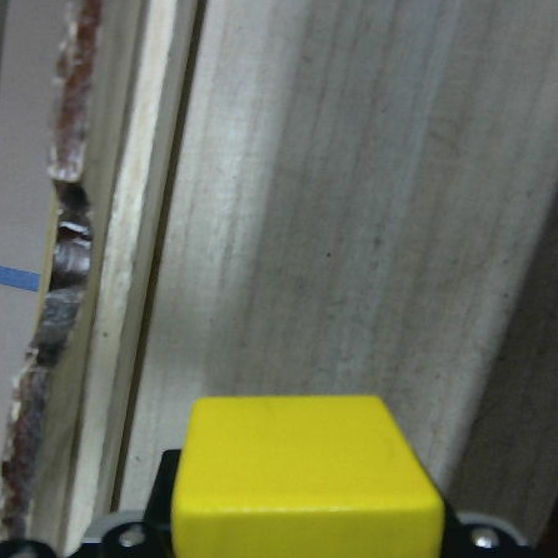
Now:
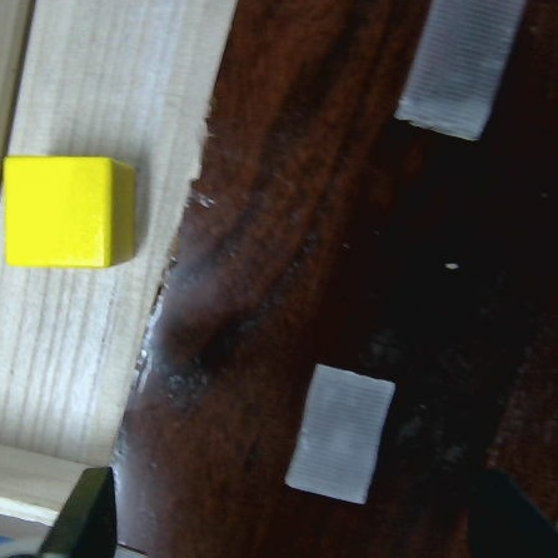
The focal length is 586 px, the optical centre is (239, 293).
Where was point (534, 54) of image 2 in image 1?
out of view
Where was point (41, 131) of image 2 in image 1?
[219, 195]
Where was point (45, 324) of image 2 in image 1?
hidden
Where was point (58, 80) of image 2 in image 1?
[246, 114]
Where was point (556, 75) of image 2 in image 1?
out of view
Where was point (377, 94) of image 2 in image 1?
out of view
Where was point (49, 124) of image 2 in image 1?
[231, 184]
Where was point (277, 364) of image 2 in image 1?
out of view
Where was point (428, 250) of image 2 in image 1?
out of view
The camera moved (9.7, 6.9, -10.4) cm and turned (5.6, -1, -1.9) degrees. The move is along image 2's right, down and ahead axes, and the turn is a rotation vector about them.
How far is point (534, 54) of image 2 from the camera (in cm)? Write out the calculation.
Match in image 1: out of view, so can't triangulate
Estimated depth ≈ 21.4 cm
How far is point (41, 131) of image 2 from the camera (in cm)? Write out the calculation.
Match in image 1: (219, 195)
Lens distortion: small
Corrected for the turn = (219, 195) rotated by (-5.6, 1, 1.9) degrees = (232, 253)
Shift in x = 232 - 41 = 191 px
Pixels from centre = 232 - 239 = -7 px
Depth = (focal length × move right - pixels from centre × move ahead) / shift = (586 × 9.7 - (-7) × (-10.4)) / 191 = (5684.2 - 72.8) / 191 = 5611.4 / 191 = 29.4 cm
